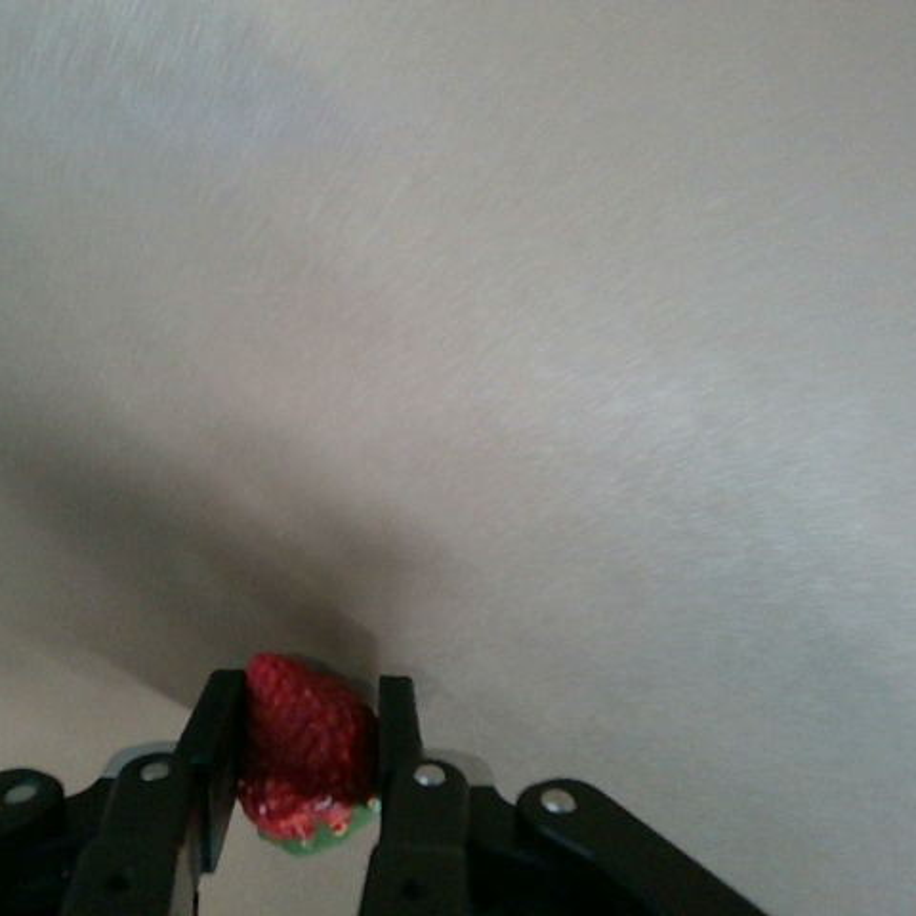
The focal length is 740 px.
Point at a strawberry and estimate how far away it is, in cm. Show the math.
Position in the image: (306, 749)
Endpoints: (304, 846), (314, 669)
Size in the image = √((314 − 304)² + (846 − 669)²) = 177 px
Actual size ≈ 3.4 cm
Distance from the camera = focal length × actual size ÷ size in the image = 740 × 3.4 ÷ 177 = 14.2 cm
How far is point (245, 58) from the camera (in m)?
0.135
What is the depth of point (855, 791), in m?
0.169
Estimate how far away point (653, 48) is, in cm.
13.3
